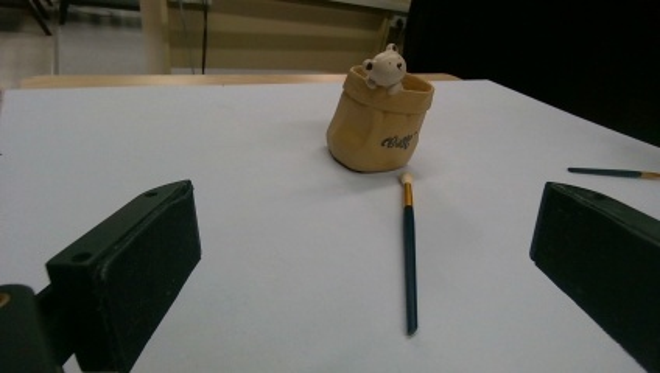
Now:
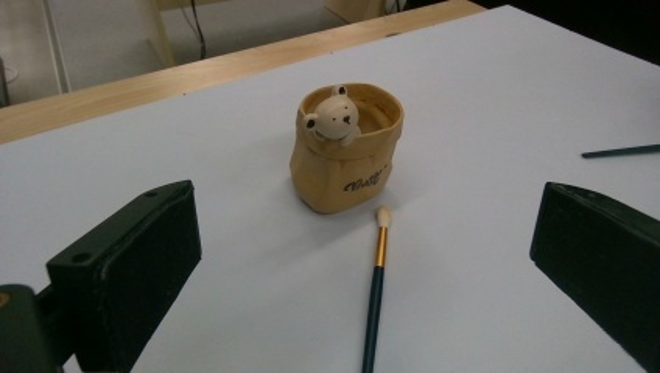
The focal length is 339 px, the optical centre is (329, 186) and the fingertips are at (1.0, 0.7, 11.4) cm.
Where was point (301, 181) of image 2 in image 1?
[340, 139]
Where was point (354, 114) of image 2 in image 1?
[404, 65]
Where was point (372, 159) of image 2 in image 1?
[408, 119]
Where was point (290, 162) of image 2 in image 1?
[327, 130]
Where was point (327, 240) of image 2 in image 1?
[361, 189]
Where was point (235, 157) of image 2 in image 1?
[272, 128]
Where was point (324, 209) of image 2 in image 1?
[359, 166]
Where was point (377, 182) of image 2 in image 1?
[407, 148]
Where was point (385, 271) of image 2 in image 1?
[414, 216]
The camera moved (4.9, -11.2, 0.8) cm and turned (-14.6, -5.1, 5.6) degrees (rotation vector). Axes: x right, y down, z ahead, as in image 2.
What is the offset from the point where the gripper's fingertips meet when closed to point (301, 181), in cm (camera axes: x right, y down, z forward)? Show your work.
In image 1: (340, 139)
Lens distortion: small
Without the rotation = (340, 139) rotated by (14.6, 5.1, -5.6) degrees = (363, 43)
Disparity in y = 43 - 181 = -138 px
Pixels from centre = 43 - 186 = -143 px
Depth = (focal length × move down - pixels from centre × move ahead) / disparity = (339 × (-11.2) - (-143) × 0.8) / (-138) = (-3796.8 - (-114.4)) / (-138) = -3682.4 / (-138) = 26.7 cm
Right of the camera = (x - centre x) × depth / focal length = (301 - 329) × 26.7 / 339 = -2.2 cm
Down from the camera = (y - centre y) × depth / focal length = (181 - 186) × 26.7 / 339 = -0.4 cm
From the fingertips = (right, down, depth) - fingertips = (-2.2, -0.4, 26.7) - (1.0, 0.7, 11.4) = (-3.2, -1.1, 15.3) cm
Would the fingertips close on that exact spot? no
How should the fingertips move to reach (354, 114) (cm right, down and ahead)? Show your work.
In image 1: (404, 65)
Lens distortion: small
Without the rotation = (404, 65) rotated by (14.6, 5.1, -5.6) degrees = (431, -60)
Disparity in y = -60 - 114 = -174 px
Pixels from centre = -60 - 186 = -246 px
Depth = (focal length × move down - pixels from centre × move ahead) / disparity = (339 × (-11.2) - (-246) × 0.8) / (-174) = (-3796.8 - (-196.8)) / (-174) = -3600 / (-174) = 20.7 cm
Right of the camera = (x - centre x) × depth / focal length = (354 - 329) × 20.7 / 339 = 1.5 cm
Down from the camera = (y - centre y) × depth / focal length = (114 - 186) × 20.7 / 339 = -4.4 cm
From the fingertips = (right, down, depth) - fingertips = (1.5, -4.4, 20.7) - (1.0, 0.7, 11.4) = (0.5, -5.1, 9.3) cm
Would the fingertips close on that exact spot? no
